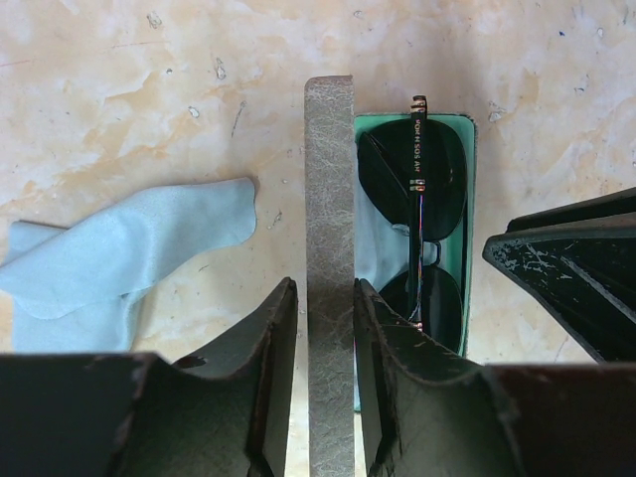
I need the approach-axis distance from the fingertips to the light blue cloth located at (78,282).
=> about 23 mm
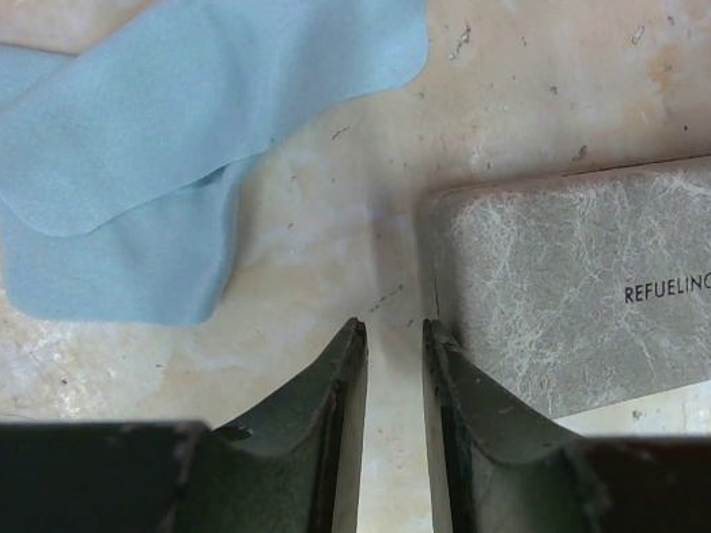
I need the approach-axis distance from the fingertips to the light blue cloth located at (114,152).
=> about 27 mm
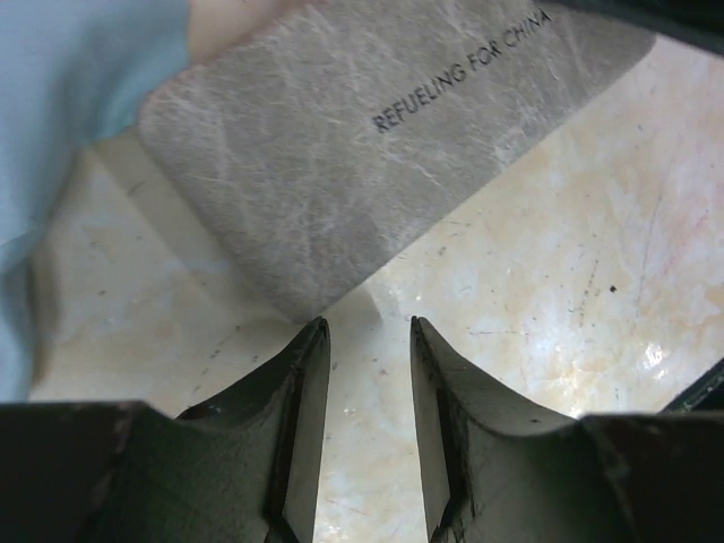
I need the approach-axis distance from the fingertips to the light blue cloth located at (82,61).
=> about 18 mm
